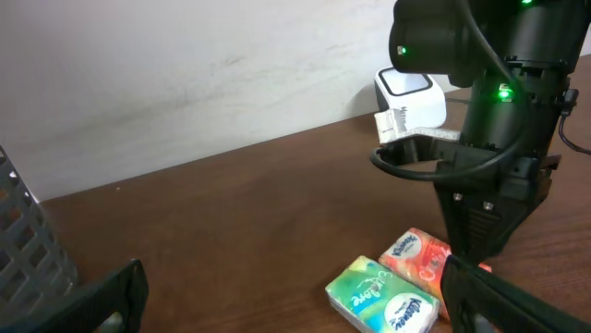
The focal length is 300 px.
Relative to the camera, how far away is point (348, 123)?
612 mm

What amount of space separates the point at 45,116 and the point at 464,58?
0.723 m

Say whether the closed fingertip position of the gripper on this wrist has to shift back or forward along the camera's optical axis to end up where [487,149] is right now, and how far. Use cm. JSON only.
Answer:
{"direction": "forward", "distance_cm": 10.4}

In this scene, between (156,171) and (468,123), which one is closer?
(468,123)

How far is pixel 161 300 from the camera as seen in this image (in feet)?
1.094

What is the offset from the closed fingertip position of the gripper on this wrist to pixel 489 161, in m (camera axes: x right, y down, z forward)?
(0.123, -0.037, 0.091)

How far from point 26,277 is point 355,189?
0.367 metres

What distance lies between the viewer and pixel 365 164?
18.53 inches

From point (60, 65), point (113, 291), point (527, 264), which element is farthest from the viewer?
point (60, 65)

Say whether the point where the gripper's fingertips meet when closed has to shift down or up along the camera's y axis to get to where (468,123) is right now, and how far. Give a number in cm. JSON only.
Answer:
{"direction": "up", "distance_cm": 6.6}

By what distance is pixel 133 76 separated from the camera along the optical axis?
0.567 metres

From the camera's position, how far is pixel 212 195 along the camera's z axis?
1.653ft

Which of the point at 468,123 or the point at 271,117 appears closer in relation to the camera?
the point at 468,123

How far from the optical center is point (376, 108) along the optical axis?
0.633 metres

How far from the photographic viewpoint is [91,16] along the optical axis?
51.6 centimetres

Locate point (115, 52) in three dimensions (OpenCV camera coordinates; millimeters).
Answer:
(-330, -211, 545)

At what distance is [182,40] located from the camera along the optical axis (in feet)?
1.783

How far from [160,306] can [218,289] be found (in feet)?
0.219

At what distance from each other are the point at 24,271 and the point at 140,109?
0.396 metres

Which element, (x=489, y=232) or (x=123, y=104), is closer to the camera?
(x=489, y=232)

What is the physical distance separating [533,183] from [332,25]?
0.463 metres

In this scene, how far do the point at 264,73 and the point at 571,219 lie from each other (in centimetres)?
49.8

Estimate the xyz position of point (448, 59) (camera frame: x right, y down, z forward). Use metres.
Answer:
(0.110, -0.077, 0.214)

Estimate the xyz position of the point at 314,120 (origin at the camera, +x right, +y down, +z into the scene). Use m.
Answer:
(0.040, -0.099, 0.636)

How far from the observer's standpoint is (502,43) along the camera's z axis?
0.647 feet

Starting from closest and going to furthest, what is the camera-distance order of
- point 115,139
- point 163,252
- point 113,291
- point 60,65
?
point 113,291 → point 163,252 → point 60,65 → point 115,139

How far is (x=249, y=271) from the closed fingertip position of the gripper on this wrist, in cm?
26.1
